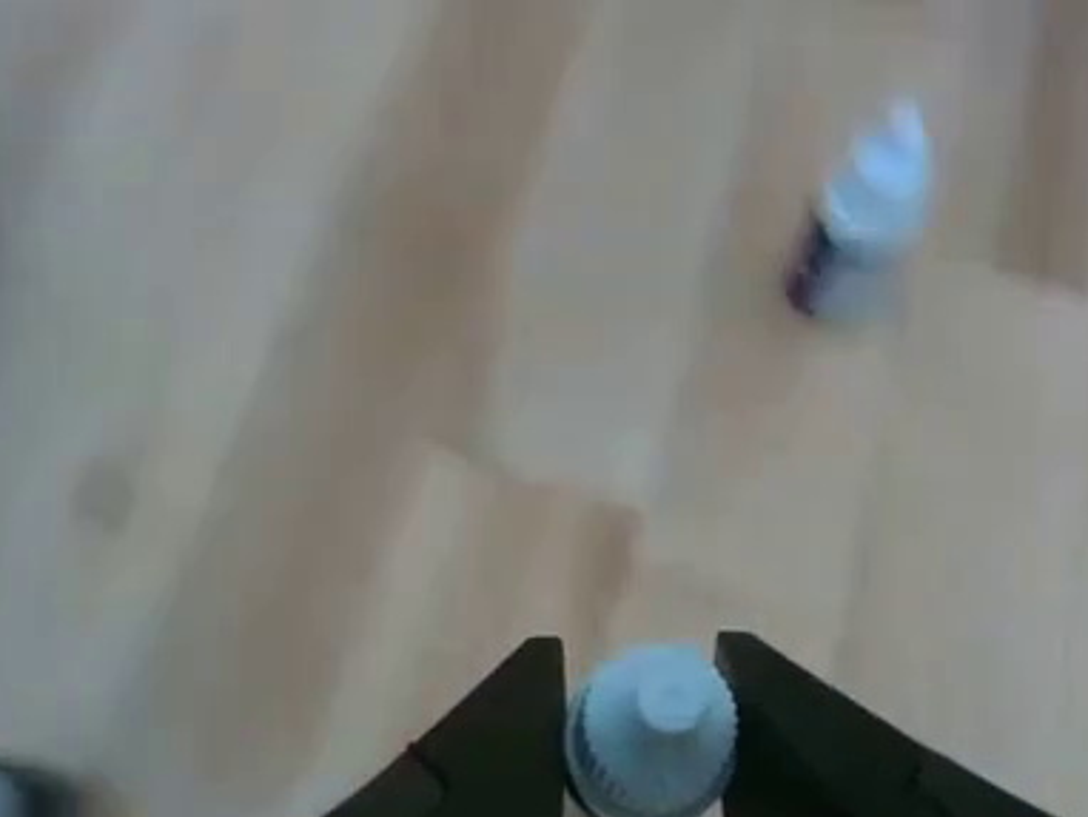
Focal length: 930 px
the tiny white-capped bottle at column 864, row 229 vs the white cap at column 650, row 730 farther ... The tiny white-capped bottle.
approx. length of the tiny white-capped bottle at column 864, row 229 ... 4.4 centimetres.
